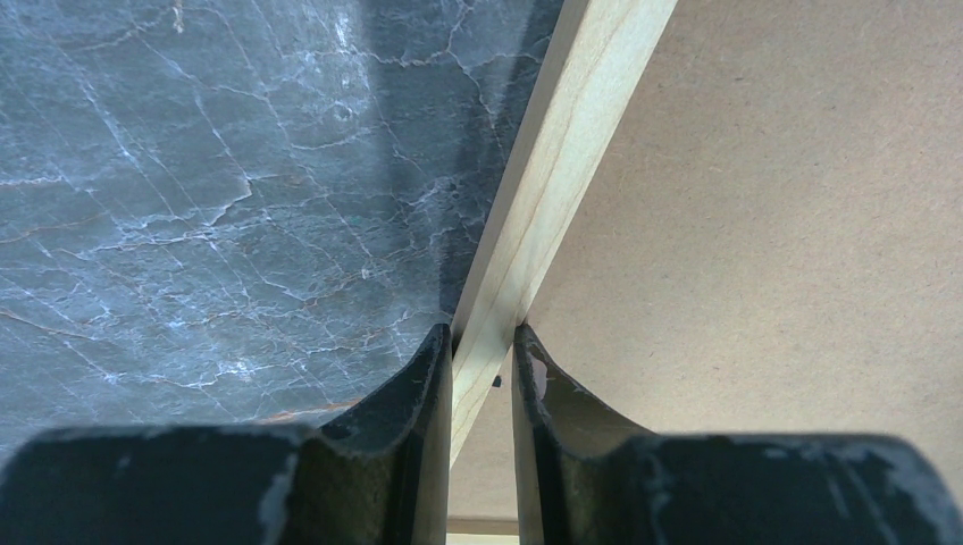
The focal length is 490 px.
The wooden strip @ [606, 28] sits 9 centimeters from the camera.
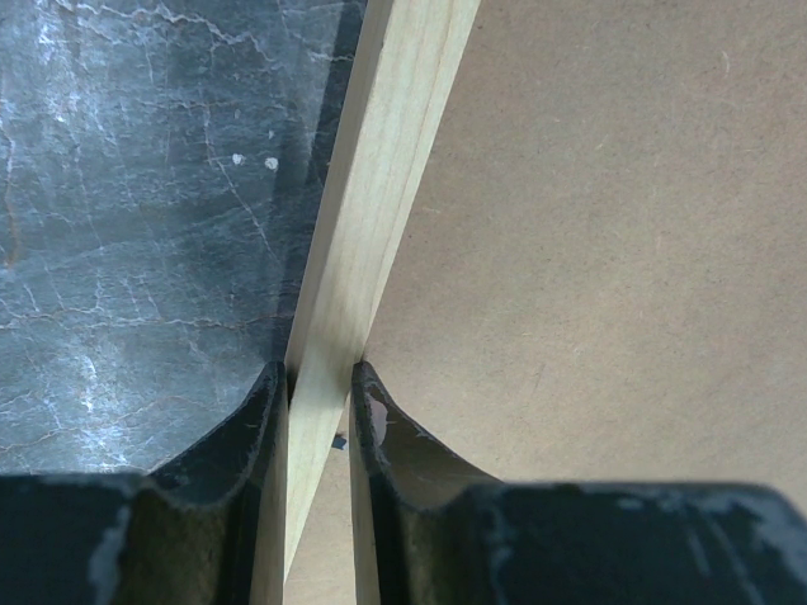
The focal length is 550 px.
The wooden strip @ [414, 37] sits 10 centimeters from the camera.
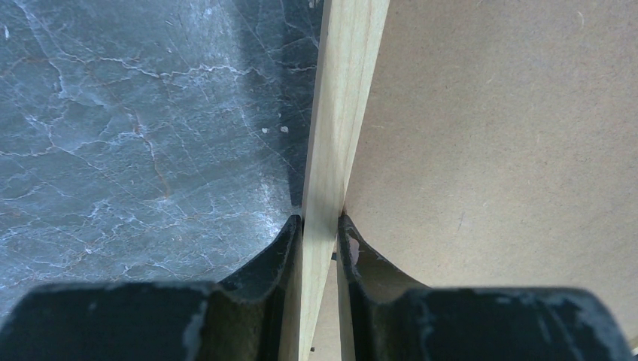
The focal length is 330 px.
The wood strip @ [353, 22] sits 10 centimeters from the camera.
